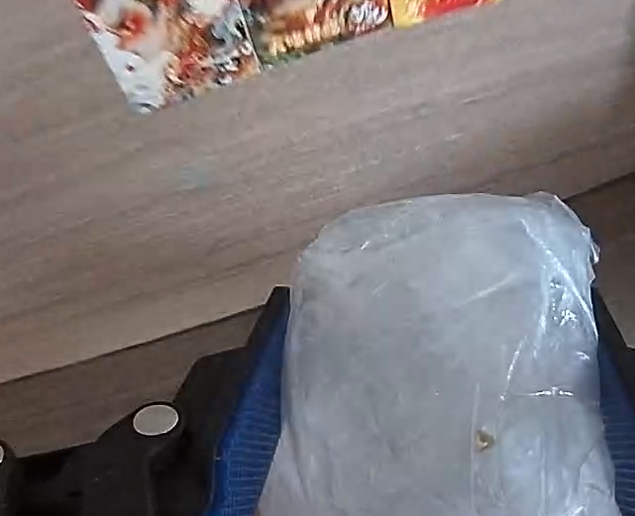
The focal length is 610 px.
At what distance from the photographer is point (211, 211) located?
14.5 centimetres

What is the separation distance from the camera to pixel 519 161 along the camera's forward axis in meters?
0.158

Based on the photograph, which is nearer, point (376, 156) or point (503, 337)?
point (503, 337)

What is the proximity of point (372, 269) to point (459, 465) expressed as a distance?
3.6 cm

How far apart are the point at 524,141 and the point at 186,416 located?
113 mm

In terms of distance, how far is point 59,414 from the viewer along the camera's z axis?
174 mm

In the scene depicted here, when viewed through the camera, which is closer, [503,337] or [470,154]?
[503,337]

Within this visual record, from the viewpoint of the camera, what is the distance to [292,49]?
0.376 feet

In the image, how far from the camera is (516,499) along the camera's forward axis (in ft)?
0.268

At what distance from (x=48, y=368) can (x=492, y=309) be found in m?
0.146

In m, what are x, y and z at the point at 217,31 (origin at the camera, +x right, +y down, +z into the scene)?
(-0.020, -0.041, 0.107)

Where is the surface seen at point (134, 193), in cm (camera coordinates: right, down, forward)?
(-4.2, -1.3, 13.4)

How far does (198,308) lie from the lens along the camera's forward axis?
17.4cm

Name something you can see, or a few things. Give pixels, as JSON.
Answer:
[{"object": "clear bag", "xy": [444, 438]}]

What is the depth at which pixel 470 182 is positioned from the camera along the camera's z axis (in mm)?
160

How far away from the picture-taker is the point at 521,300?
0.097 metres

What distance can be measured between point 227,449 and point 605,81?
0.421ft

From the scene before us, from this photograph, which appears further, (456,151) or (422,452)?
(456,151)
